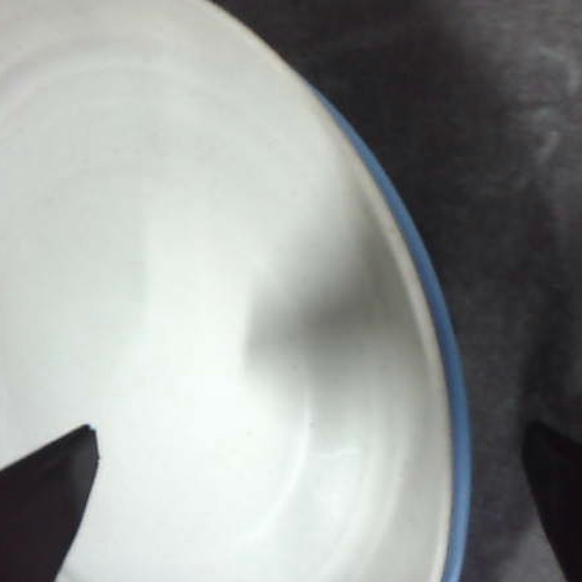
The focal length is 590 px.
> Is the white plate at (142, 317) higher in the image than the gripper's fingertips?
yes
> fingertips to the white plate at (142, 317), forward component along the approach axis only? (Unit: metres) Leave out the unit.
0.054
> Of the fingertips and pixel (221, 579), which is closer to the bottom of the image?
pixel (221, 579)
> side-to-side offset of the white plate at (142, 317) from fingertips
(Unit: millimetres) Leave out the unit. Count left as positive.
49
